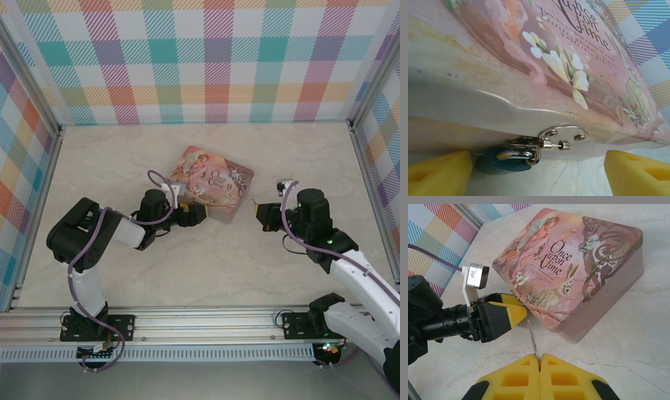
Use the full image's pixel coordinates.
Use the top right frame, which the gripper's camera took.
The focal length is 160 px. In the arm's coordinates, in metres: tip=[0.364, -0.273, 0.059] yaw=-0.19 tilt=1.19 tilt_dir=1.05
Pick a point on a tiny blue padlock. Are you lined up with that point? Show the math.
Tiny blue padlock: pixel (502, 163)
Going straight down, the gripper lands at: (537, 159)
Error right in the image ~ -0.020 m
Error up in the image ~ -0.004 m
Image right, in the arm's axes = (cos(yaw), sin(yaw)) = (cos(-0.19), sin(-0.19)) = (0.982, -0.189)
Image up, in the arm's axes = (-sin(yaw), cos(yaw)) = (0.189, 0.982)
Move = error right * image right + error up * image up = -0.020 * (0.982, -0.189) + (-0.004) * (0.189, 0.982) = (-0.020, 0.000) m
Target = tip + move = (0.364, -0.273) + (-0.020, 0.000) = (0.344, -0.273) m
Length of the move = sqrt((-0.020)**2 + 0.000**2) = 0.02000 m
Lined up (within 0.02 m)? 0.02000 >= 0.02, so no
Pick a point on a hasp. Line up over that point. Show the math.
Hasp: pixel (563, 132)
Going straight down, the gripper lands at: (537, 159)
Error right in the image ~ -0.015 m (measured parallel to the ground, though from here the point appears right of the landing spot)
Error up in the image ~ 0.000 m
Image right, in the arm's axes = (cos(yaw), sin(yaw)) = (cos(-0.19), sin(-0.19)) = (0.982, -0.189)
Image up, in the arm's axes = (-sin(yaw), cos(yaw)) = (0.189, 0.982)
Move = error right * image right + error up * image up = -0.015 * (0.982, -0.189) + 0.000 * (0.189, 0.982) = (-0.015, 0.003) m
Target = tip + move = (0.364, -0.273) + (-0.015, 0.003) = (0.349, -0.270) m
Length of the move = sqrt((-0.015)**2 + 0.003**2) = 0.015 m
Lined up before moving (within 0.02 m)? 0.015 < 0.02, so yes
